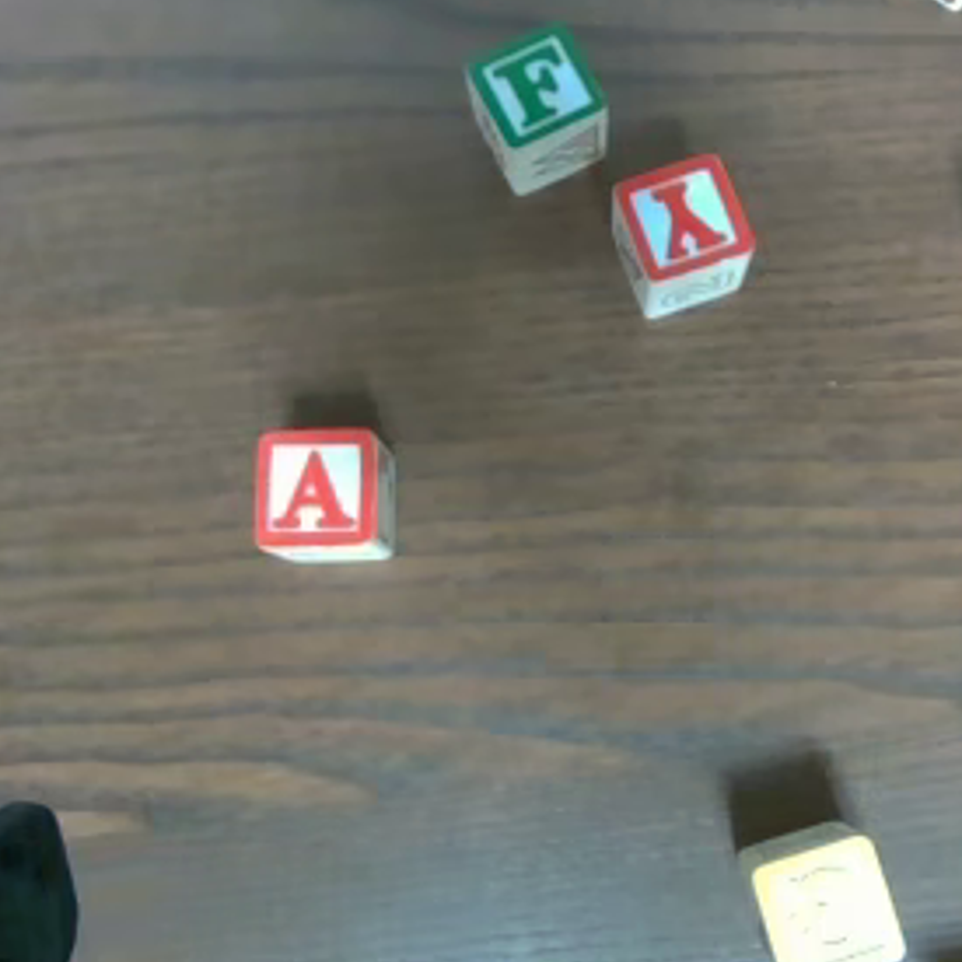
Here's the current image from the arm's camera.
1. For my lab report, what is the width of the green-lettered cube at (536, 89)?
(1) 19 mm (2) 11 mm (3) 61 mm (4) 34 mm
4
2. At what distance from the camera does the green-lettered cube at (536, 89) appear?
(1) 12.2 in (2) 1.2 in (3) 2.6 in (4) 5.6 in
1
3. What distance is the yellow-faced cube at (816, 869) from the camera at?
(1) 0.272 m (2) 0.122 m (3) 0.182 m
1
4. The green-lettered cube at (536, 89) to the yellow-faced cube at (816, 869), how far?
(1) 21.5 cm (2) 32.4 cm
1
